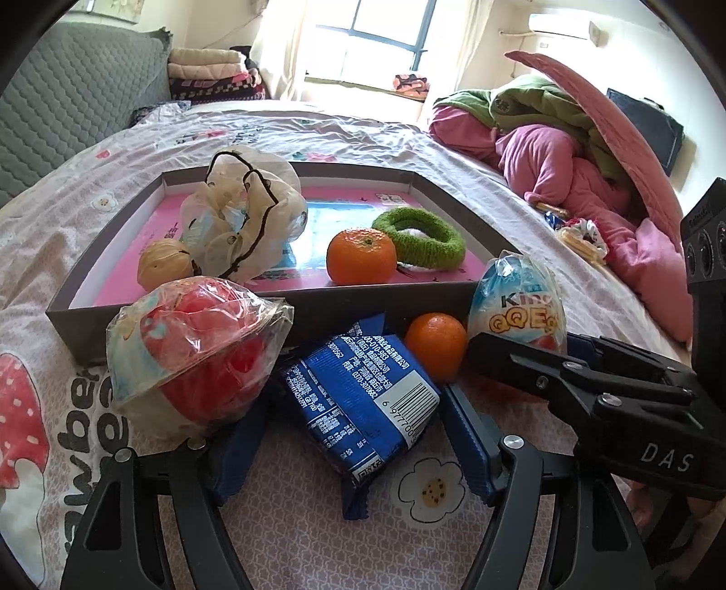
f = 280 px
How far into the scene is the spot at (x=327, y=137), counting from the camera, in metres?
0.516

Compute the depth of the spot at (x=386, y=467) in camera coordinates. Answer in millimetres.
103

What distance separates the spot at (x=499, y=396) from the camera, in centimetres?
13.3

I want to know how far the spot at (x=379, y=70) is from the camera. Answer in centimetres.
205.4

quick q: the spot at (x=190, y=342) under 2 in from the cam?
No

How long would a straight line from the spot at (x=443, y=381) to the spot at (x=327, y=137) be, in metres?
0.574

